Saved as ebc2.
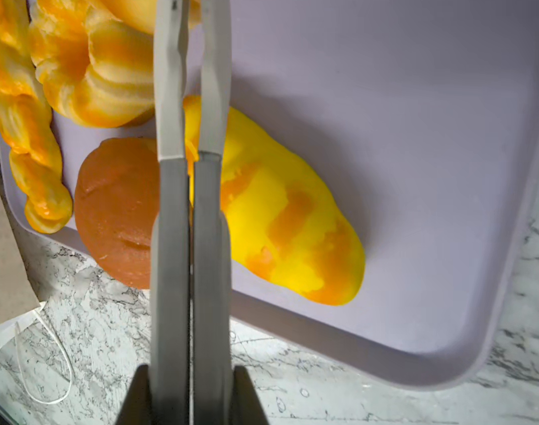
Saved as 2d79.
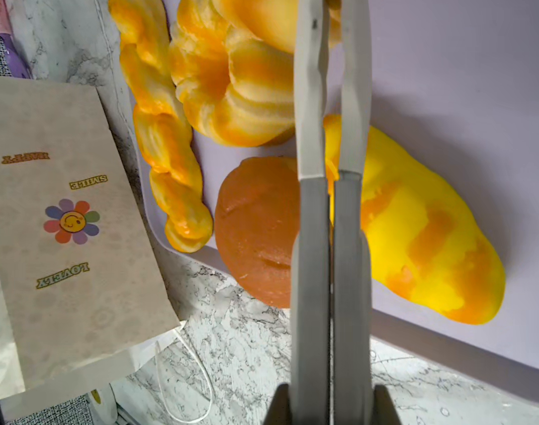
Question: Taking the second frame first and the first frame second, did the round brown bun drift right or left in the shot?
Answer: Left

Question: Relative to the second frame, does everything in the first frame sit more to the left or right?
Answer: Left

